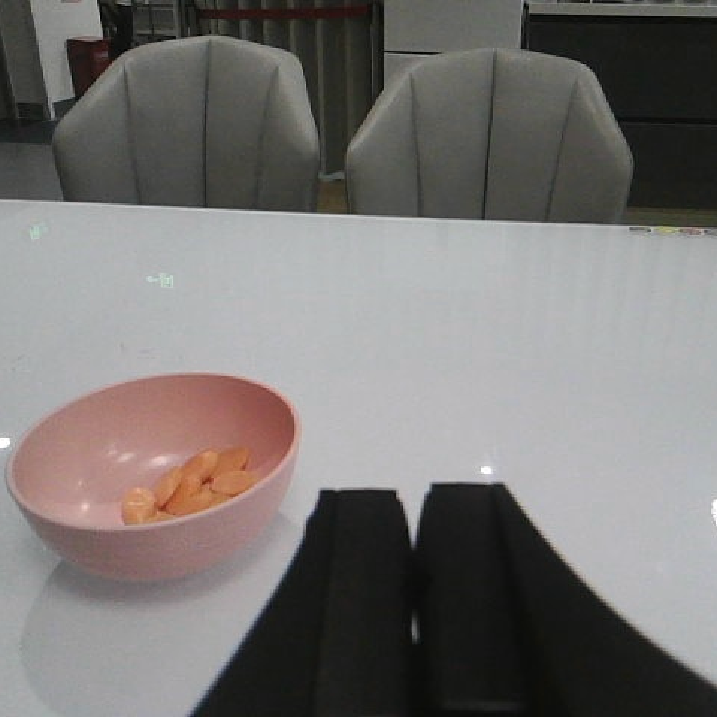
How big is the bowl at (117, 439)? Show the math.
True span ≈ 12.3 cm
Opposite edges: (22, 512), (297, 443)
Span in the image = √((297 - 22)² + (512 - 443)²) = 284 px
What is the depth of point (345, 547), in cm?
10.1
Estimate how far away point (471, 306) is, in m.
0.657
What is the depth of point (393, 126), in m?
1.264
